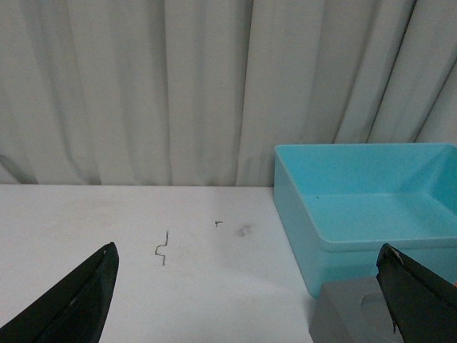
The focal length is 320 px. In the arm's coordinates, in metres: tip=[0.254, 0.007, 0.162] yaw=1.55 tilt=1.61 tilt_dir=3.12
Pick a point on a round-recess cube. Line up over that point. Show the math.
Round-recess cube: pixel (352, 328)
Where the gripper would land: below the image
Offset right in the image: about 0.116 m
Offset up in the image: about 0.100 m
Image right, in the arm's axes = (cos(yaw), sin(yaw)) = (cos(1.55), sin(1.55)) = (0.021, 1.000)
Image up, in the arm's axes = (-sin(yaw), cos(yaw)) = (-1.000, 0.021)
Move = offset right * image right + offset up * image up = 0.116 * (0.021, 1.000) + 0.100 * (-1.000, 0.021) = (-0.098, 0.118) m
New position = tip + move = (0.254, 0.007) + (-0.098, 0.118) = (0.156, 0.125) m
Distance to move = sqrt((-0.098)^2 + 0.118^2) = 0.153 m
Lined up before moving (within 0.02 m)? 0.153 >= 0.02, so no
